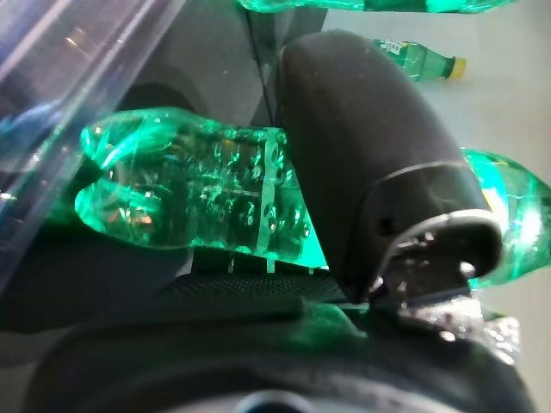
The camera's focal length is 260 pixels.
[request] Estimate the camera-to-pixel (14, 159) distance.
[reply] Roughly 3.4 inches.
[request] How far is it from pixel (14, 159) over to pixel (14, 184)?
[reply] Best guess: 0.3 inches.
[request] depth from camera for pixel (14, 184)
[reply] Somewhere near 3.5 inches.
